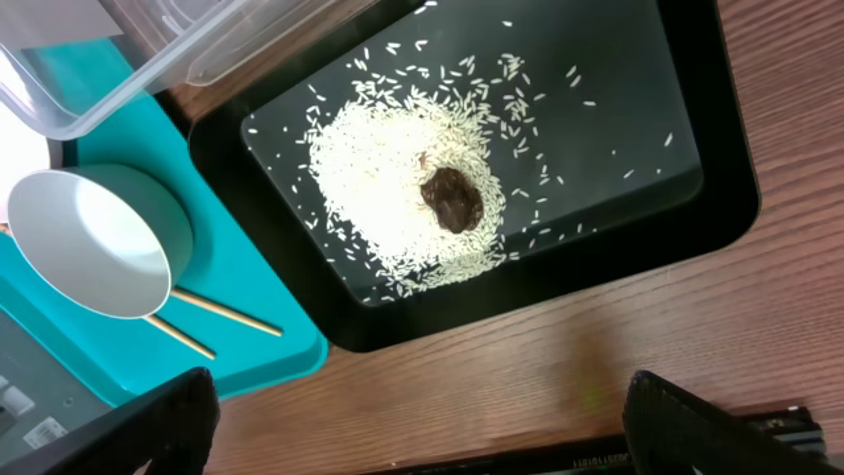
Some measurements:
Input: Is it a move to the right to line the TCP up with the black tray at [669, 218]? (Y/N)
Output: Y.
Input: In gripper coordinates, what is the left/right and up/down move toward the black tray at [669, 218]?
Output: Right 14.7 cm, down 2.4 cm.
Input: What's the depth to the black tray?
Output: 25.2 cm.
